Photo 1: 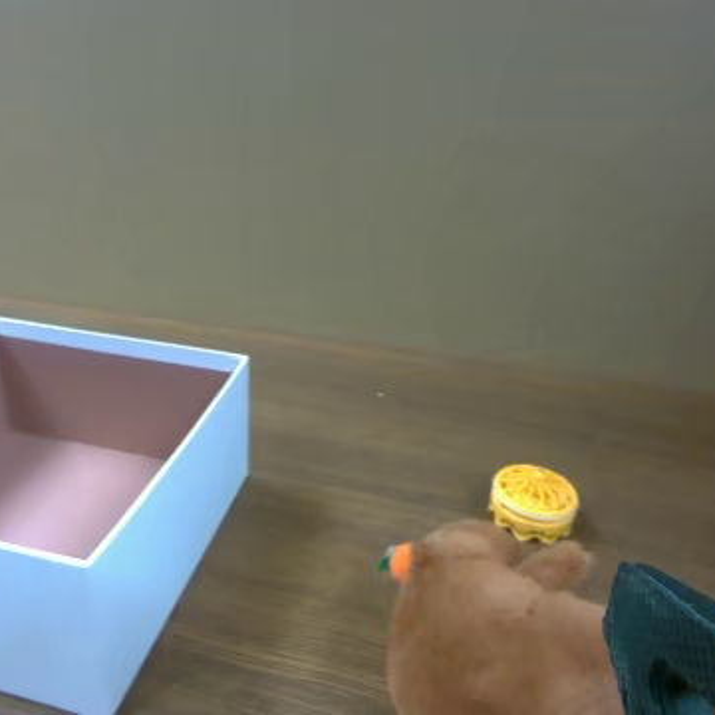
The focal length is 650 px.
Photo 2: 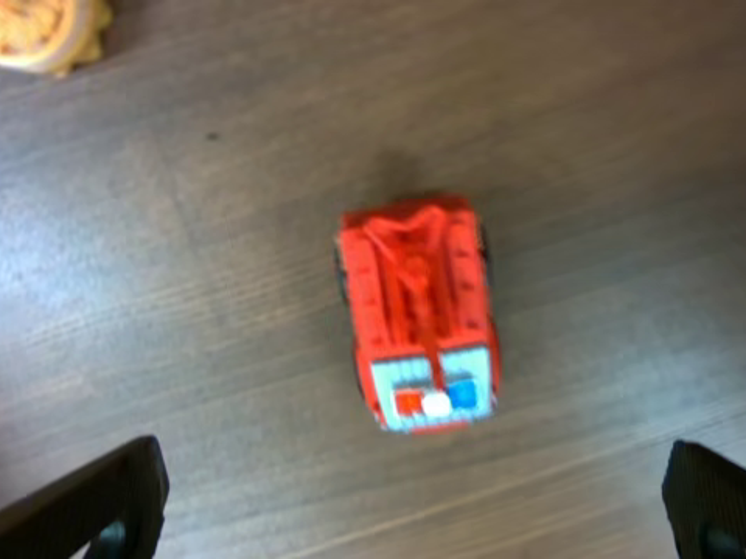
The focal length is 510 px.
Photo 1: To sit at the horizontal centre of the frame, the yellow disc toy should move left.
